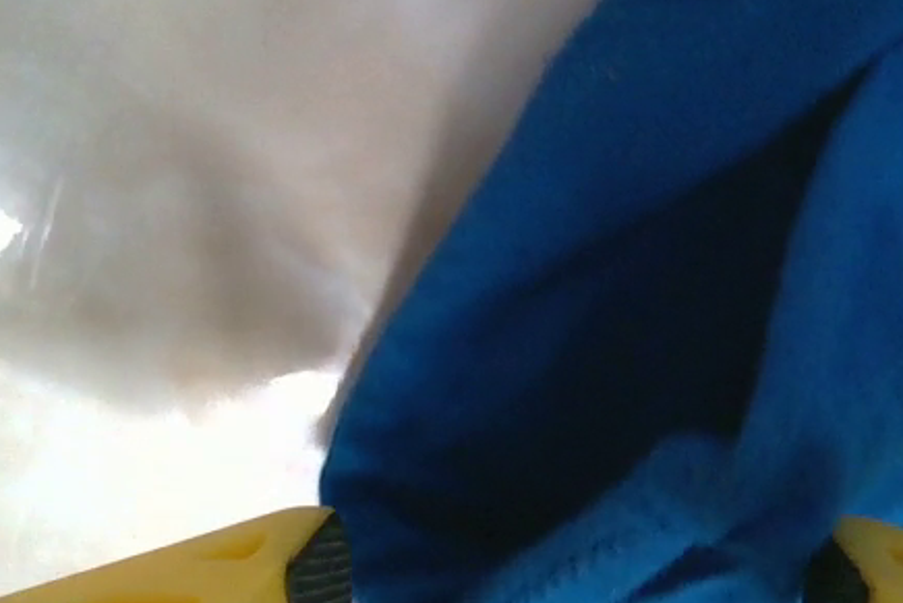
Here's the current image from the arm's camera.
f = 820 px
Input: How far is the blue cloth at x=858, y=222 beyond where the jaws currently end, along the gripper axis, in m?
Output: About 0.020 m.
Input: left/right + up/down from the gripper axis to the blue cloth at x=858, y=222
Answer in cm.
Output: 3.4 cm to the right; 3.3 cm up.
